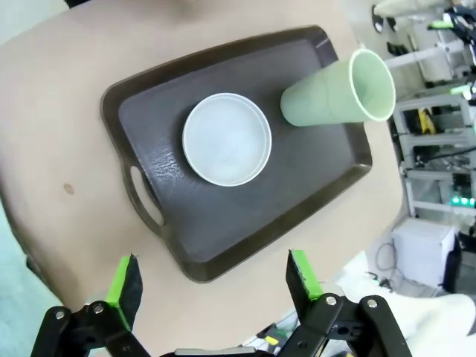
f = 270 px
Quick check: width of the whitish-blue bowl? Tell me briefly.
Maybe 11.4 cm.
I'd like to know which is nearer the camera: the dark brown tray or the tall pale green cup. Tell me briefly.
the tall pale green cup
Estimate the true distance between the whitish-blue bowl near (227, 138) and the tall pale green cup near (335, 89). Tell me briefly.
Roughly 15.5 cm in a straight line.
